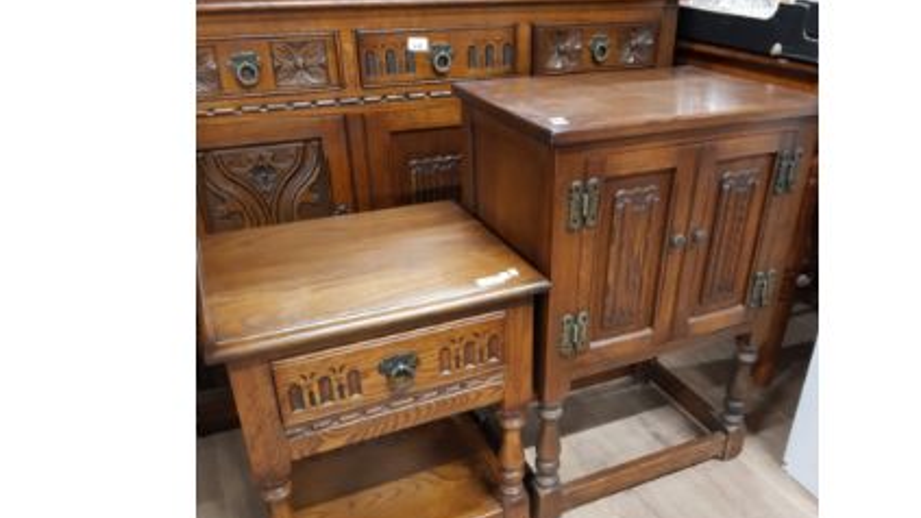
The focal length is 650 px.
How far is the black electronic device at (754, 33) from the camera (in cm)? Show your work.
Edges: (676, 33), (818, 33)
Physical span ~ 34.9 cm
Span in the image = 818 - 676 = 142 px
Depth = focal length * physical span / span in the image = 650 * 34.9 / 142 = 159.8 cm
